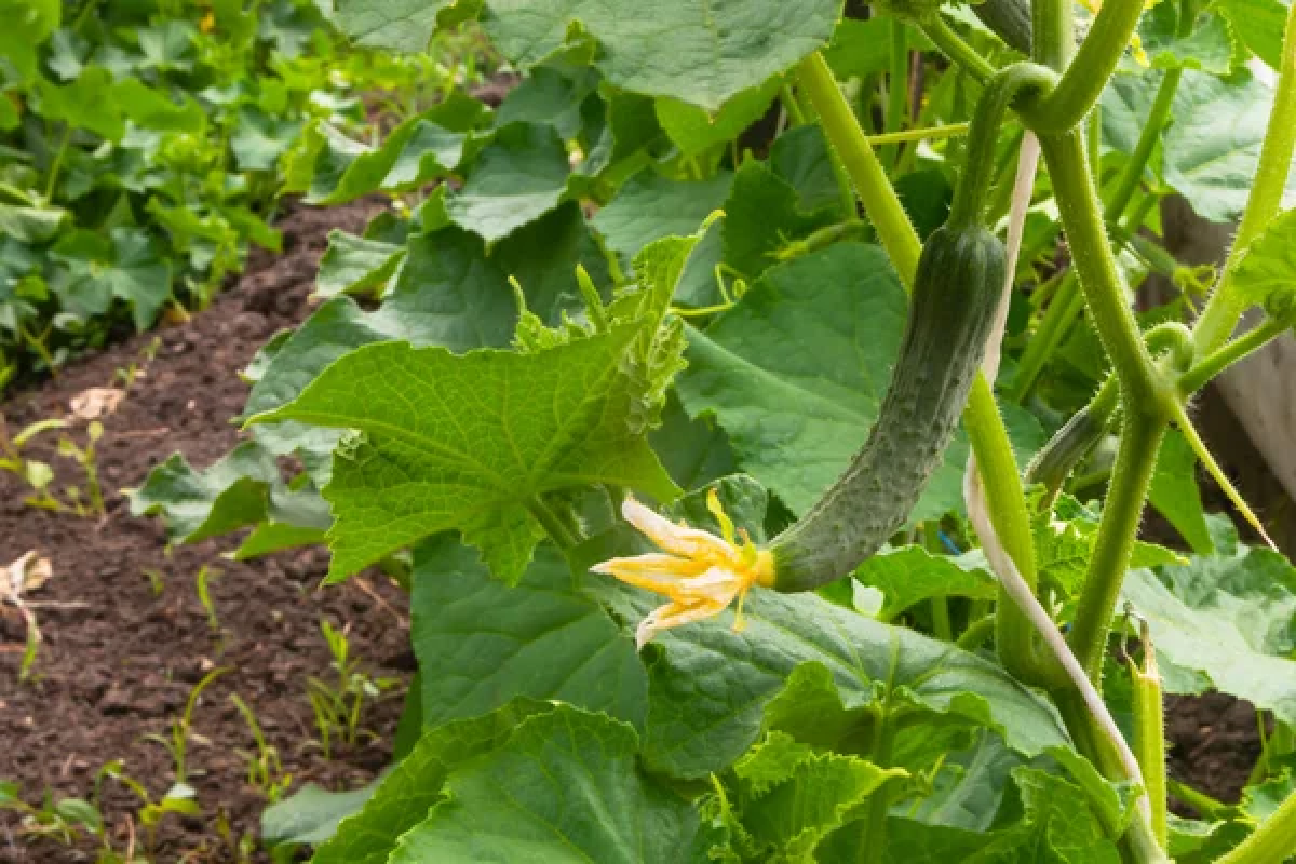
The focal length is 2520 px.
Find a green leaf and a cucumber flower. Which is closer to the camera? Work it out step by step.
Green leaf: pixel (780, 651), depth ≈ 78.7 cm
Cucumber flower: pixel (690, 569), depth ≈ 64.0 cm
Depths: 64.0 < 78.7
Answer: cucumber flower
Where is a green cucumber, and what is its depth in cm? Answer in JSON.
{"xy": [903, 411], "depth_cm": 66.9}
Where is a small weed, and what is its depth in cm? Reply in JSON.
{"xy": [342, 694], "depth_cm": 140.1}
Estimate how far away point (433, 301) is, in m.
1.149
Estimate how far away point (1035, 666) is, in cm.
76.9
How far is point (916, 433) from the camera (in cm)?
66.8
